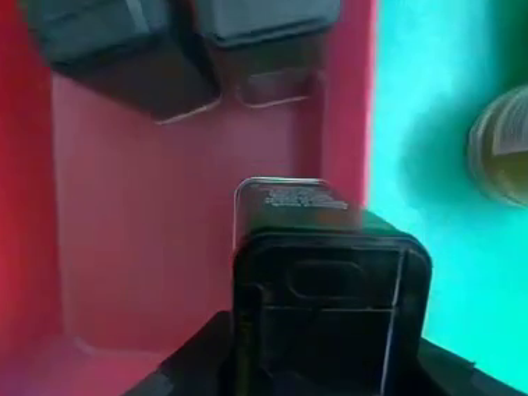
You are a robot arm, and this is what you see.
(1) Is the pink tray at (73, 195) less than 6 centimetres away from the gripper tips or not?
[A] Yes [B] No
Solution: [B]
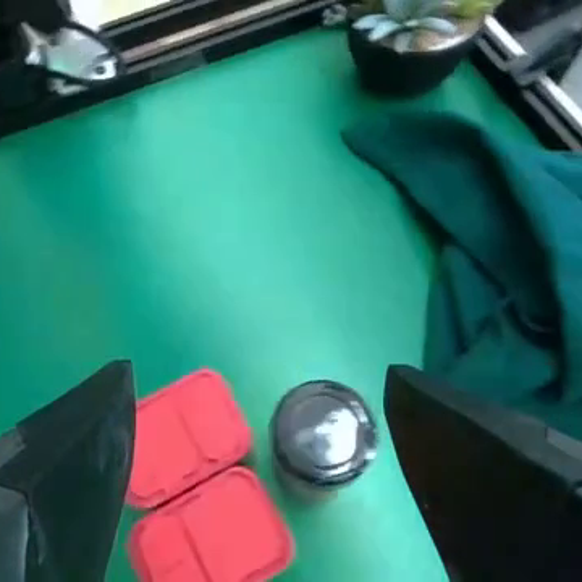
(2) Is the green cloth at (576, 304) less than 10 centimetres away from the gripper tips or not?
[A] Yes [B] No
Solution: [B]
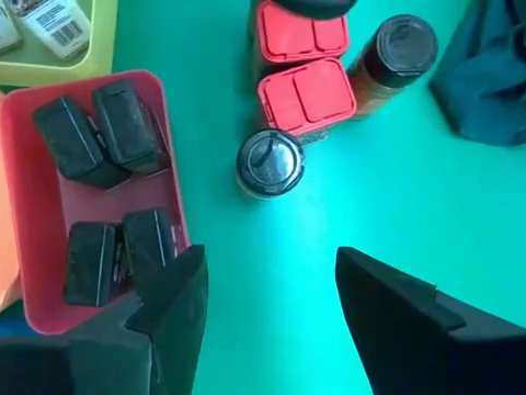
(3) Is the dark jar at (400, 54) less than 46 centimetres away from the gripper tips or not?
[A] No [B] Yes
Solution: [B]
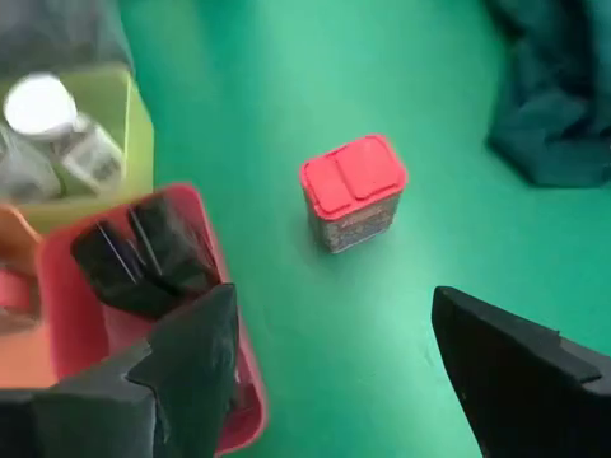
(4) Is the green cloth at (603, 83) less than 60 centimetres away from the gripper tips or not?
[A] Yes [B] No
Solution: [A]
